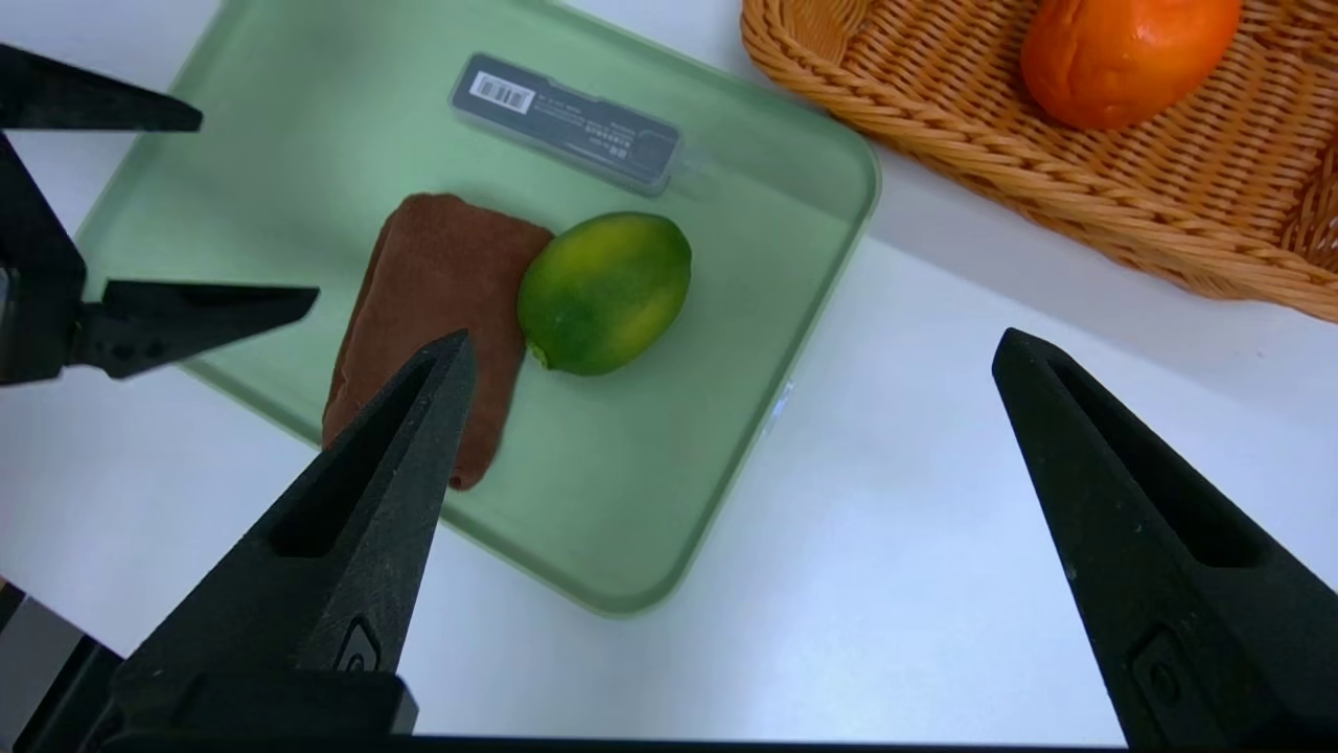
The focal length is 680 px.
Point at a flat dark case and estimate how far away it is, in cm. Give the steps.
Pixel: (570, 121)
Endpoints: (459, 78), (671, 165)
Size in pixels = sqrt((671 - 459)**2 + (165 - 78)**2) = 229 px
Real size ~ 12.5 cm
Distance from the camera = focal length * real size / size in pixels = 680 * 12.5 / 229 = 37.1 cm
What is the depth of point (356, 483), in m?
0.09
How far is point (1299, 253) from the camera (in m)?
0.31
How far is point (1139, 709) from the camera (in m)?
0.08
